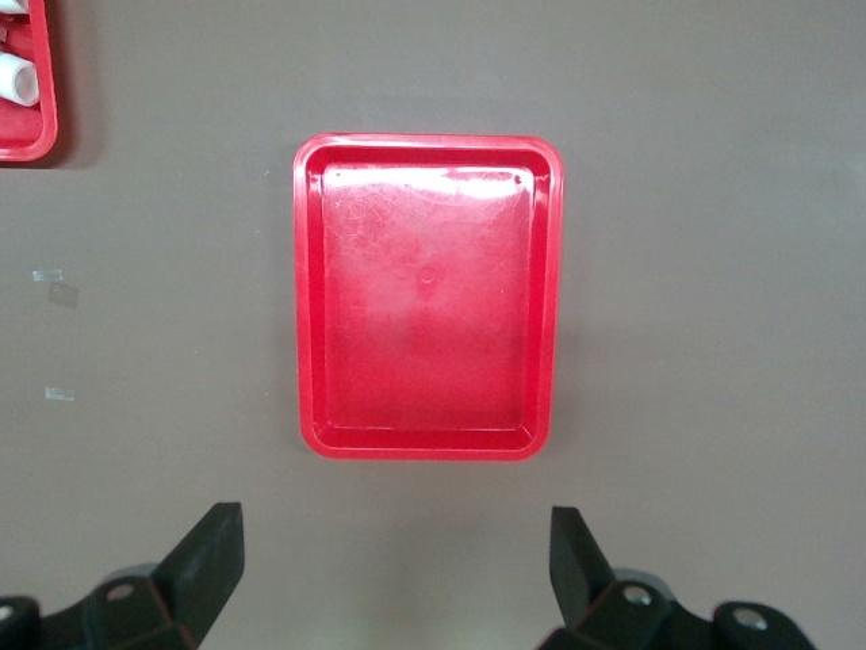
**How far vertically does the tray seen at (428, 237) sit from the gripper's forward line, in the gripper's own frame?
A: down 107 mm B: up 107 mm**
B

**Along the approach direction, how far is the tray seen at (428, 237) past the fingertips?
A: 395 mm B: 257 mm**
A

**What left-right shift would put the TCP in line with the tray seen at (428, 237)?**
right 6 mm

